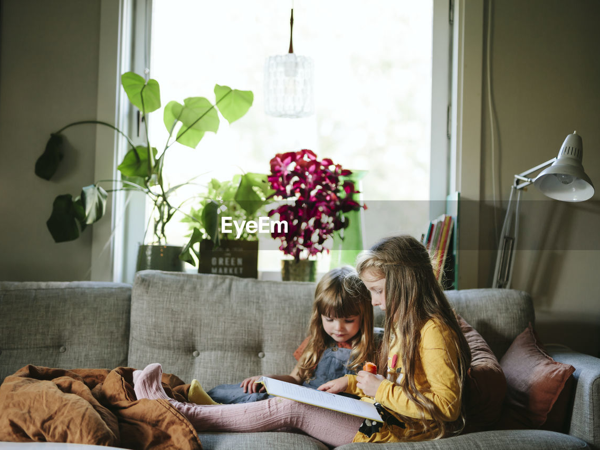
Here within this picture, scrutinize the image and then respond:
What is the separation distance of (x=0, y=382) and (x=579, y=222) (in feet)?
7.72

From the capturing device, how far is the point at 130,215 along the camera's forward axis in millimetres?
2388

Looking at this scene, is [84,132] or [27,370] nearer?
[27,370]

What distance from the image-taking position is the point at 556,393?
1.33 meters

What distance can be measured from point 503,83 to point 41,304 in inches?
83.0

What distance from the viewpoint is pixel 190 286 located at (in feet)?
5.87

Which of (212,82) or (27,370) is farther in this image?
(212,82)

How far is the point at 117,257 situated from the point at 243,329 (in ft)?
2.92

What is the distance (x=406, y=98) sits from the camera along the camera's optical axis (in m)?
2.42

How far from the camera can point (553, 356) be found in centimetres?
162

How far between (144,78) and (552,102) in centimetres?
190

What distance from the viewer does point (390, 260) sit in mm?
1330

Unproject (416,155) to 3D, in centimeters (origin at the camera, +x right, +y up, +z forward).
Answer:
(57, 34, 240)

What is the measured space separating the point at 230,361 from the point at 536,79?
71.3 inches

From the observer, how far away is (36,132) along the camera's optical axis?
2.26 metres

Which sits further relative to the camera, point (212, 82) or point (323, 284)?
point (212, 82)

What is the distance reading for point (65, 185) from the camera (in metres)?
2.26

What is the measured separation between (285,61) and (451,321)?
1.33 meters

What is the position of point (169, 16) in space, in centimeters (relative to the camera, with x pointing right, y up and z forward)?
(-65, 104, 246)

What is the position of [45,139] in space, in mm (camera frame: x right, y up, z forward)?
(-1155, 388, 2260)

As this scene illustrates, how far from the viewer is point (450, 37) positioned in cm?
239
